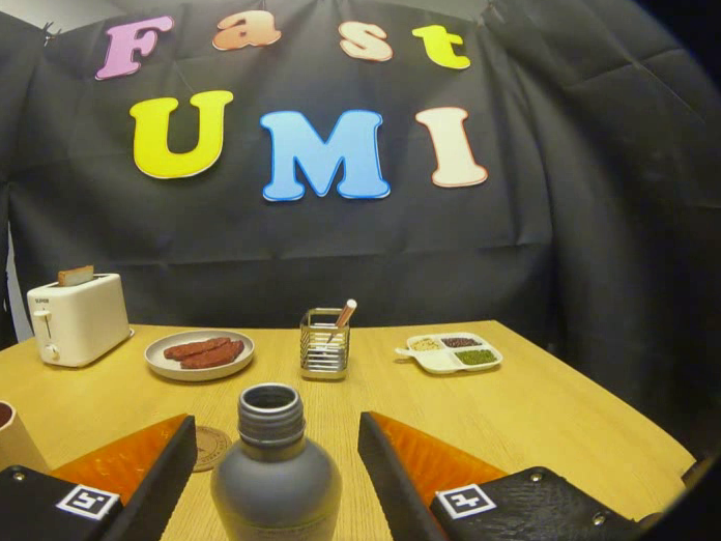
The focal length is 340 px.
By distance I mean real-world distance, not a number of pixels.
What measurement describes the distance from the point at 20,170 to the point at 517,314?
1.687 m

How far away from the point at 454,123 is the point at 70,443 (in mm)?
1077

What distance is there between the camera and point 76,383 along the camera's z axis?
1.209ft

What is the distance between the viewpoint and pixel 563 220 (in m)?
0.735

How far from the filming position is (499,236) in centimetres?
82.2

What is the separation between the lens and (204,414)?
1.171ft

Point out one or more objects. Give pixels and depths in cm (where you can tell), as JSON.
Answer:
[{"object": "wooden table", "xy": [545, 418], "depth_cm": 35.0}, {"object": "white toaster", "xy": [80, 319], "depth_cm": 45.4}, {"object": "wire holder", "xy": [324, 345]}, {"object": "round plate", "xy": [199, 354], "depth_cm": 50.7}, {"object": "grey bottle", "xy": [276, 495], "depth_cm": 10.3}, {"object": "white divided tray", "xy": [450, 353], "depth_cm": 54.6}]

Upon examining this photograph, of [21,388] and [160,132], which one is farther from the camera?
[160,132]

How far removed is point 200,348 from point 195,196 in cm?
49.1

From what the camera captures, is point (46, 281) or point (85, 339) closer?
point (85, 339)

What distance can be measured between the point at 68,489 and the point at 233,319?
82.1 centimetres

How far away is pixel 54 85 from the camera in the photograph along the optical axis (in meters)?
0.663

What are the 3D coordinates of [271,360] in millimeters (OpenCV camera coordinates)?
(-147, 176, 546)

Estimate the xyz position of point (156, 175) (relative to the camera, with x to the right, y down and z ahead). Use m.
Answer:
(-0.536, -0.310, 0.772)

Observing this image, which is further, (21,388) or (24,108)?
(24,108)

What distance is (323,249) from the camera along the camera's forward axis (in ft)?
2.713

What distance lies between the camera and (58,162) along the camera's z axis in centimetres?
71.6

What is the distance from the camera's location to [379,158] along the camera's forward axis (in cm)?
82.1
